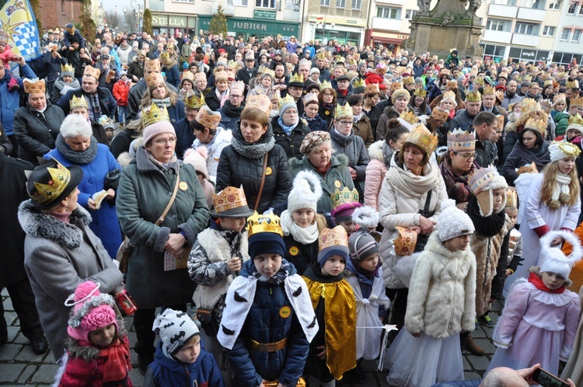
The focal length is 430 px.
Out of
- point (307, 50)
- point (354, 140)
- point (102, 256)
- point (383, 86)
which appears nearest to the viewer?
point (102, 256)

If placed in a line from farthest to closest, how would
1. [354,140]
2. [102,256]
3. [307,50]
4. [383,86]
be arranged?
1. [307,50]
2. [383,86]
3. [354,140]
4. [102,256]

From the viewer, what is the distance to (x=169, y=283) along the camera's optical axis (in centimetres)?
394

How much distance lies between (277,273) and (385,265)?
5.38 feet

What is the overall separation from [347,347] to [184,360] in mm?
1545

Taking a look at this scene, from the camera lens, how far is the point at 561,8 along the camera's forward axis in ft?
190

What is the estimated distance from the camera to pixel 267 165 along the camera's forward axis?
15.8 feet

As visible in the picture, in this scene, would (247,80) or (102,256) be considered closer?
(102,256)

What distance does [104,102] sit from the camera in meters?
8.48

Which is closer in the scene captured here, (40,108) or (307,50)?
(40,108)

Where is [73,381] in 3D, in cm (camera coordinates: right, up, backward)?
(-146, -127, -292)

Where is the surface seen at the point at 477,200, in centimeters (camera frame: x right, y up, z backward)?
(185, -7, -432)

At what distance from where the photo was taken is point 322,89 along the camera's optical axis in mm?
8547

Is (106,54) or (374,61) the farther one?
(374,61)

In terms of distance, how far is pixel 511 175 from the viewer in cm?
675

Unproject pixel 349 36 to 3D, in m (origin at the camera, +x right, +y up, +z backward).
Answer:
(7.73, 20.90, -58.00)

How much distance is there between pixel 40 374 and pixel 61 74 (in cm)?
997

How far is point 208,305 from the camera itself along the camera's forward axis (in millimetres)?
3561

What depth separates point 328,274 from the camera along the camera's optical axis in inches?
147

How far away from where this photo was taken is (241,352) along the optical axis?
3.19 metres

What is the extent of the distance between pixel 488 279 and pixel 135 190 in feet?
11.7

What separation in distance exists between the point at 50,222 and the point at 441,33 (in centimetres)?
2848

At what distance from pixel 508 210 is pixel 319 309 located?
8.26 ft
